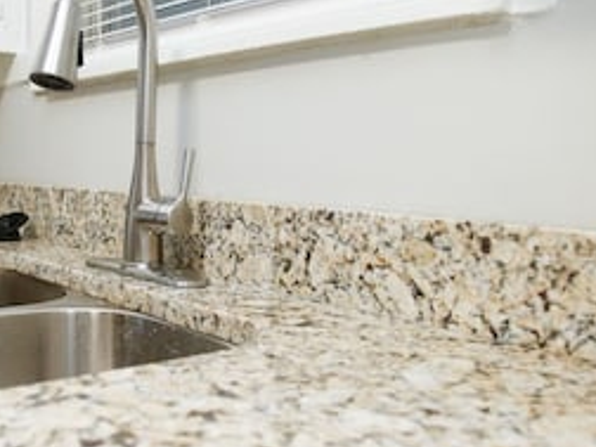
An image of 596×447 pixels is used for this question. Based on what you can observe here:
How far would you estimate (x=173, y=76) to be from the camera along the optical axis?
108 centimetres

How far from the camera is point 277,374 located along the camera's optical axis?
1.73 ft

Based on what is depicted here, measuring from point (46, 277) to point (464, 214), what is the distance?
2.19ft

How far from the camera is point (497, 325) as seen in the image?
66 centimetres

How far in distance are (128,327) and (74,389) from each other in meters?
0.41

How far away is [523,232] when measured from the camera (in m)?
0.65

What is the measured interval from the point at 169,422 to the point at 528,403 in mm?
248

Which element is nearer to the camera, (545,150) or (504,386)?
(504,386)

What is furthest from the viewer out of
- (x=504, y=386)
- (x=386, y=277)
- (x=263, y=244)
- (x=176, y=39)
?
(x=176, y=39)

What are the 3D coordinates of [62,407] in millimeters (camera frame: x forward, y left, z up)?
(421, 151, -118)

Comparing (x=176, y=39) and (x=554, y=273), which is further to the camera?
(x=176, y=39)

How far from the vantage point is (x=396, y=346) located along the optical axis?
0.63 meters

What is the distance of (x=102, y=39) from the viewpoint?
4.46 ft

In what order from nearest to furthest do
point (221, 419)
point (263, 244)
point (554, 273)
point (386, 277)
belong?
point (221, 419) < point (554, 273) < point (386, 277) < point (263, 244)

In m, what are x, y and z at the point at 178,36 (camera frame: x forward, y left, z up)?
(1.13, 0.20, 0.30)

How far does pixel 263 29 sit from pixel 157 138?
28 centimetres

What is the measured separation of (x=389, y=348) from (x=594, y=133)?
0.25 meters

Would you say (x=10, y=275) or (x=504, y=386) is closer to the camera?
(x=504, y=386)

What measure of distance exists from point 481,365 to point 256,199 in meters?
0.44

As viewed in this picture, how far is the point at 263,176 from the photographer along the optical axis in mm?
936

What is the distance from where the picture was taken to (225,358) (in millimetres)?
568

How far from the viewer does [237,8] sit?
1053 mm

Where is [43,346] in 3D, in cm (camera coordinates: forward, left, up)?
(86, 33, -16)
